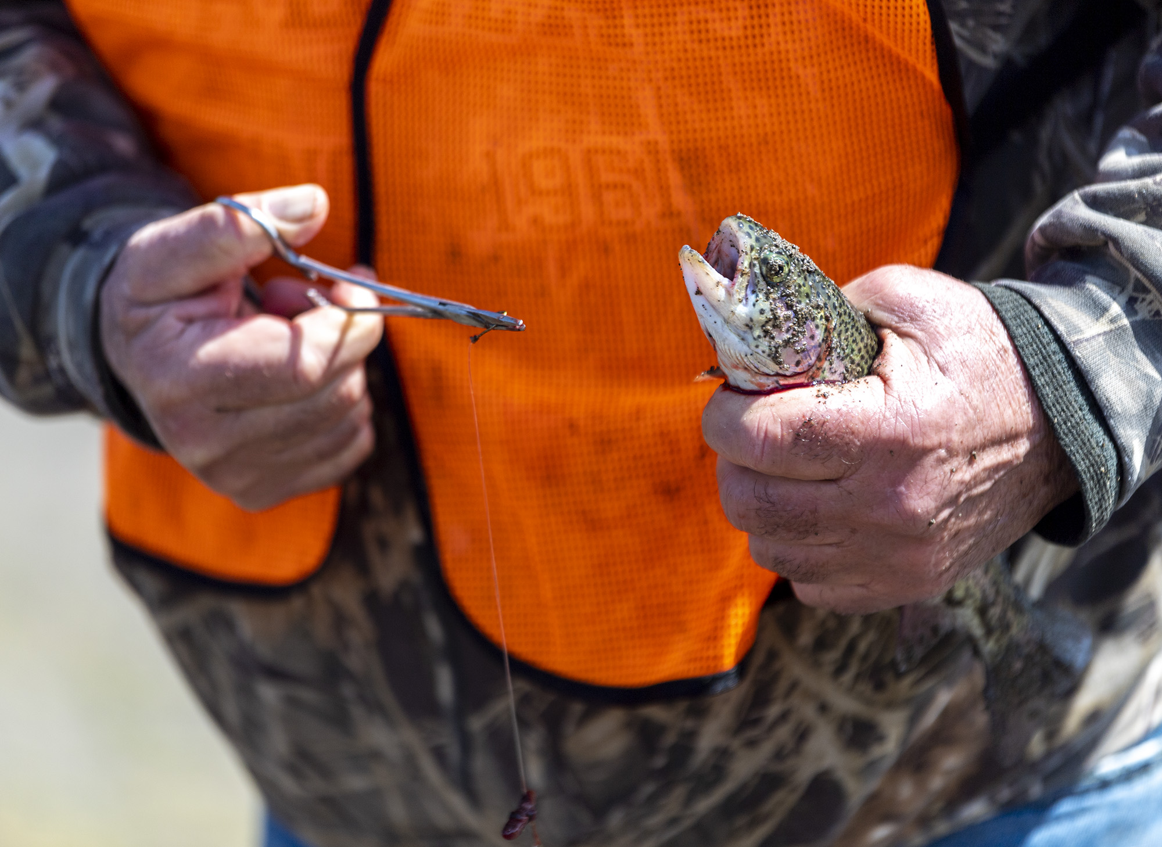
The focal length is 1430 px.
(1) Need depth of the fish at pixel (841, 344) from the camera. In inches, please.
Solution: 17.4 inches, roughly.
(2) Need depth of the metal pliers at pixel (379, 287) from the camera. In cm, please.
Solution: Around 49.2 centimetres.
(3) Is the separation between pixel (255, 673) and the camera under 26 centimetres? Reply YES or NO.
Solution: NO
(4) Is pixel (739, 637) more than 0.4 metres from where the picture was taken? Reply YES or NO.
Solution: YES
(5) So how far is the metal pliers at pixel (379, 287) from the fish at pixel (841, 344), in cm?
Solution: roughly 16.0 centimetres
